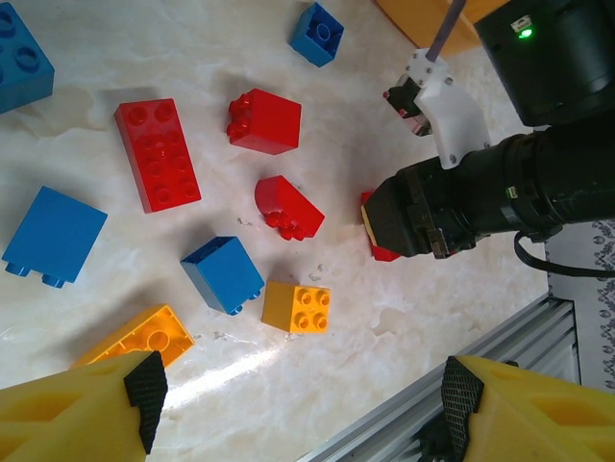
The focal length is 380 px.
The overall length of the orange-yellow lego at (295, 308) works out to 4.7 centimetres.
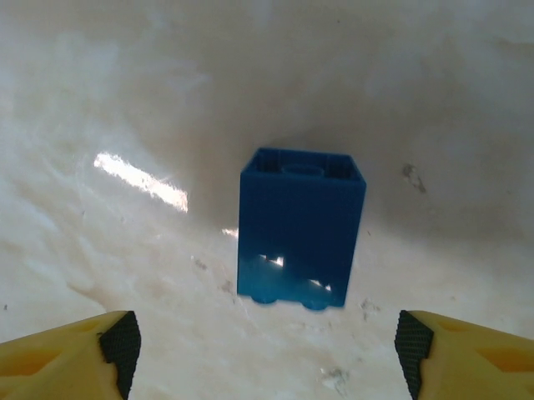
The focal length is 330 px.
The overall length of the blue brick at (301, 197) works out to 4.7 centimetres.
